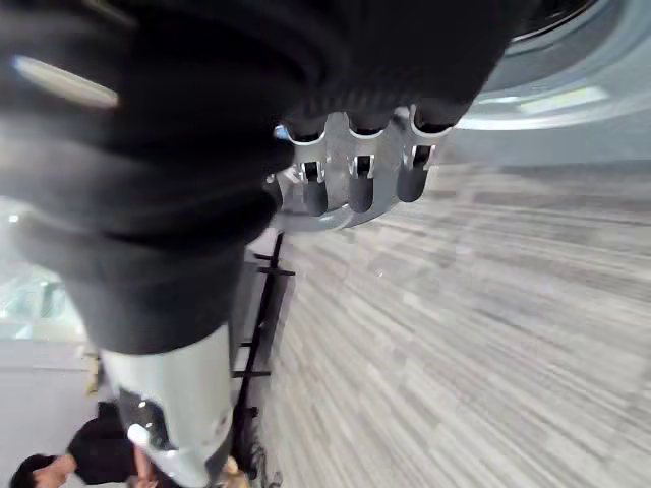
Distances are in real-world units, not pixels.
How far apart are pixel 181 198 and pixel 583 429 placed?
2.519 feet

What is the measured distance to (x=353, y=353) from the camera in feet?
4.44

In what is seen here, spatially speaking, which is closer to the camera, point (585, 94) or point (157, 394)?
point (157, 394)

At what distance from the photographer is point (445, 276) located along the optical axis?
914 mm

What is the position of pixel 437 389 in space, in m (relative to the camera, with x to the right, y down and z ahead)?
(0.350, 0.358, 0.884)

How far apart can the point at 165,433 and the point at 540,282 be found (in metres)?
0.77

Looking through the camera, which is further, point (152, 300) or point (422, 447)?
point (422, 447)

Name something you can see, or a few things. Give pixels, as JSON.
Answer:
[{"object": "person", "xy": [98, 447]}]

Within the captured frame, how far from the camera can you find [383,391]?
1.12 m

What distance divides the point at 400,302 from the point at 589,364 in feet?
1.85

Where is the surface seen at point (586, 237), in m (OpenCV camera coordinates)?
(0.507, -0.041, 0.591)

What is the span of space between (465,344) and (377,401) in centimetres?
46.3

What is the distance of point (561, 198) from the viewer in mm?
641

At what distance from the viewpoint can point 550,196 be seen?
0.66m

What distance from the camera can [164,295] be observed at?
7.0cm

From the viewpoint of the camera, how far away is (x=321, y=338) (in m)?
1.71

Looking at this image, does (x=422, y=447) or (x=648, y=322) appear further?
(x=422, y=447)

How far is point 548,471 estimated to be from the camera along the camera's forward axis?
59.7 centimetres
